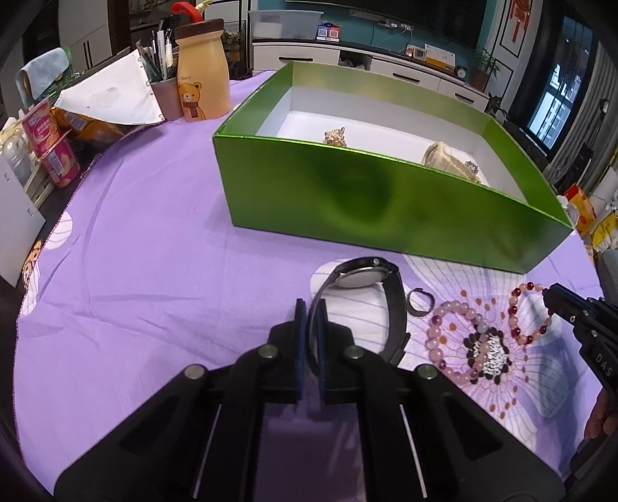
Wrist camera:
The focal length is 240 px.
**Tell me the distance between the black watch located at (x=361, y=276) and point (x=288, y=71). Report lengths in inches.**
9.1 inches

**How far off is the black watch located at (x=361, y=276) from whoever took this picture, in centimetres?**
12.8 centimetres

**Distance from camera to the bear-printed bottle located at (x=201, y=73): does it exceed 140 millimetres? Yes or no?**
yes

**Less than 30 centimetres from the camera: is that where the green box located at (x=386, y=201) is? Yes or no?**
yes

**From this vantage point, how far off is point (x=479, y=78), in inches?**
53.4 inches

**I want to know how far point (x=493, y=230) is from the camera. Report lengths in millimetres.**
125 millimetres

